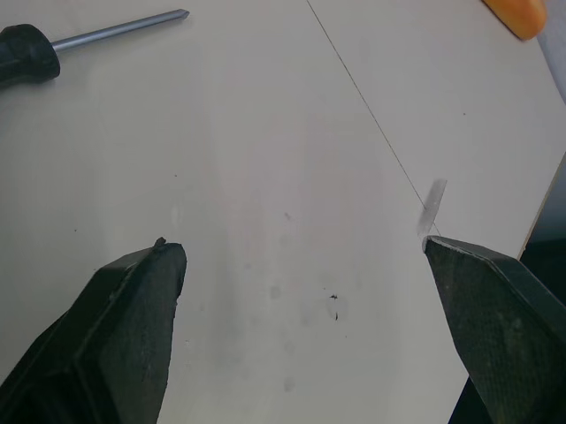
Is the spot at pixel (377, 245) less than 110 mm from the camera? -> No
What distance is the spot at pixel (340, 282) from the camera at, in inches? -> It's about 8.2 in away.
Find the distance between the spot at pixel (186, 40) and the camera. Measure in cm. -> Depth: 17.7 cm.
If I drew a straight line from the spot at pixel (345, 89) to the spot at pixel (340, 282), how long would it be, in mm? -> roughly 133 mm
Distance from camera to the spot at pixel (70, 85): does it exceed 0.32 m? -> No
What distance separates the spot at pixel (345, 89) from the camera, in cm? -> The spot at pixel (345, 89) sits about 24.3 cm away.
